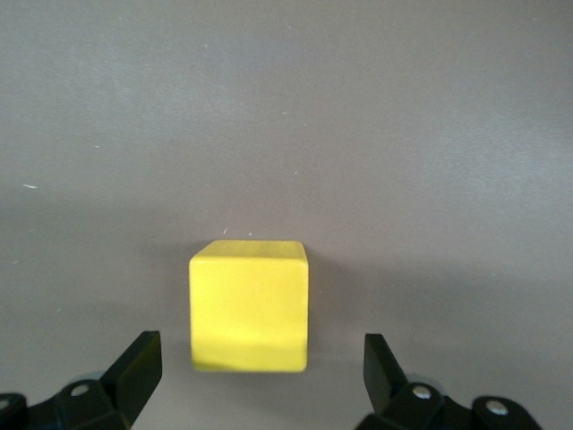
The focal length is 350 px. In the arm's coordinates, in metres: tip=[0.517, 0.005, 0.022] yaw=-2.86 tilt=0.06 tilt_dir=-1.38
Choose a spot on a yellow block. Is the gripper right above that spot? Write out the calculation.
Yellow block: at (249, 284)
Spot straight below the gripper: (265, 342)
Error right in the image ≈ -0.005 m
Error up in the image ≈ 0.033 m
Image right, in the arm's axes = (cos(yaw), sin(yaw)) = (cos(-2.86), sin(-2.86)) = (-0.961, -0.278)
Image up, in the arm's axes = (-sin(yaw), cos(yaw)) = (0.278, -0.961)
Move = error right × image right + error up × image up = -0.005 × (-0.961, -0.278) + 0.033 × (0.278, -0.961) = (0.014, -0.030) m
Goal = tip + move = (0.517, 0.005) + (0.014, -0.030) = (0.531, -0.025) m
Length of the move = √(0.014² + (-0.030)²) = 0.033 m
Lined up (within 0.02 m)? 0.033 ≥ 0.02, so no
